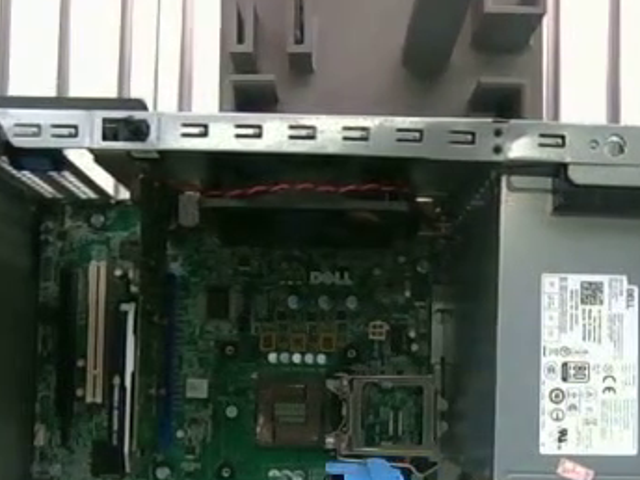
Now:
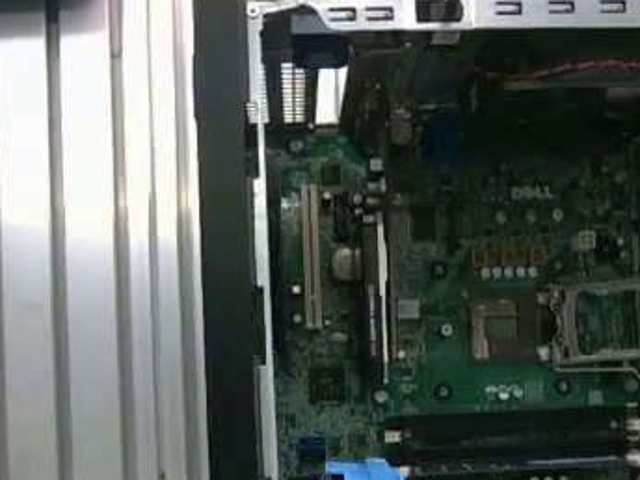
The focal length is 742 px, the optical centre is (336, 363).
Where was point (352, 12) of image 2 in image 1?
[37, 128]
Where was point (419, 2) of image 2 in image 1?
[107, 121]
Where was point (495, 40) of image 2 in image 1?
[197, 156]
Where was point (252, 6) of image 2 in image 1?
out of view
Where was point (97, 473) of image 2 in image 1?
out of view
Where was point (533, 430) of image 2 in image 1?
out of view
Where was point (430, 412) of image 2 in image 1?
out of view
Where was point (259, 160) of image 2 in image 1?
out of view
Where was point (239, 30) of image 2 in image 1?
out of view
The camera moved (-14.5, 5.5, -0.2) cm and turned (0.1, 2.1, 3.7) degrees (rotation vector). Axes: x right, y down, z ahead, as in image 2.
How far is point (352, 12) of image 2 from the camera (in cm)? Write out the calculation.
Match in image 1: (37, 128)
Lens distortion: small
With the camera's turn undone = (37, 128) rotated by (-0.1, -2.1, -3.7) degrees = (-10, 147)
Parallax in x = -10 − 352 = -362 px
Pixels from centre = -10 − 336 = -346 px
Depth = (focal length × move right − pixels from centre × move ahead) ÷ parallax = (742 × (-14.5) − (-346) × (-0.2)) ÷ (-362) = (-10759 − 69.2) ÷ (-362) = -10828.2 ÷ (-362) = 29.9 cm
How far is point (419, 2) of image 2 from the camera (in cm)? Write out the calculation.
Match in image 1: (107, 121)
Lens distortion: small
With the camera's turn undone = (107, 121) rotated by (-0.1, -2.1, -3.7) degrees = (62, 136)
Parallax in x = 62 − 419 = -357 px
Pixels from centre = 62 − 336 = -274 px
Depth = (focal length × move right − pixels from centre × move ahead) ÷ parallax = (742 × (-14.5) − (-274) × (-0.2)) ÷ (-357) = (-10759 − 54.8) ÷ (-357) = -10813.8 ÷ (-357) = 30.3 cm
